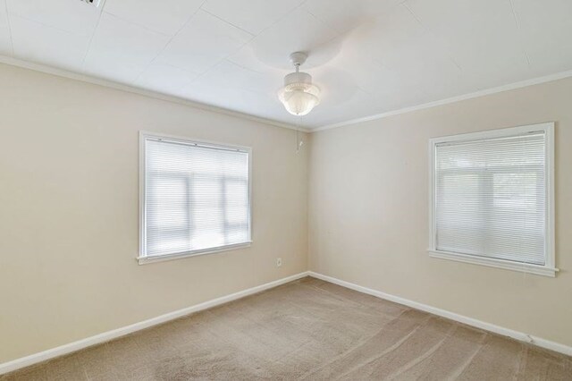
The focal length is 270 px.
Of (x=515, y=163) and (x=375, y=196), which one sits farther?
(x=375, y=196)

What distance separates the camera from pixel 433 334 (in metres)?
2.86

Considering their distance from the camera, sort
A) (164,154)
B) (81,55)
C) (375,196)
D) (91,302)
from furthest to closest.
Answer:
1. (375,196)
2. (164,154)
3. (91,302)
4. (81,55)

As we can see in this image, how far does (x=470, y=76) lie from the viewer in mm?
2588

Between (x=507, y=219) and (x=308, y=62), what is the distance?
2.61 m

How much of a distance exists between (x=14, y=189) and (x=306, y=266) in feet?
12.8

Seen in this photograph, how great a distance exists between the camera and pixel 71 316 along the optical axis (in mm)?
2529

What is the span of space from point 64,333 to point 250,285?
2.11 meters

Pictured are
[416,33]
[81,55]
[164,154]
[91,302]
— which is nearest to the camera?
[416,33]

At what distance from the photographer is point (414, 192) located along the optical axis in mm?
3541

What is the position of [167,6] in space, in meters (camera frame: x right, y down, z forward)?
(-0.70, -1.09, 1.61)

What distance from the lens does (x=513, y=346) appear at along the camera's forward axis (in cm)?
262

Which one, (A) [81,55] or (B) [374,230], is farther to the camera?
(B) [374,230]

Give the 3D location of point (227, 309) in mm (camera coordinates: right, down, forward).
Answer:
(-742, 1513, 3438)

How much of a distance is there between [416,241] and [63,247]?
388 cm

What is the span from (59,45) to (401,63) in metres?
2.71

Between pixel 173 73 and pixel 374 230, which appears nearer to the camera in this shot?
pixel 173 73

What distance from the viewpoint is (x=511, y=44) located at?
6.59 ft

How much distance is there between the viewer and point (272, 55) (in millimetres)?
2156

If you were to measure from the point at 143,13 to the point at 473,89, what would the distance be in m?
3.17

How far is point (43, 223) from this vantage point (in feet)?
7.89

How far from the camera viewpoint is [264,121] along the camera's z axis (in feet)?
13.5

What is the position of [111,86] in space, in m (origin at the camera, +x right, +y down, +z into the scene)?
(-1.78, -1.06, 2.76)
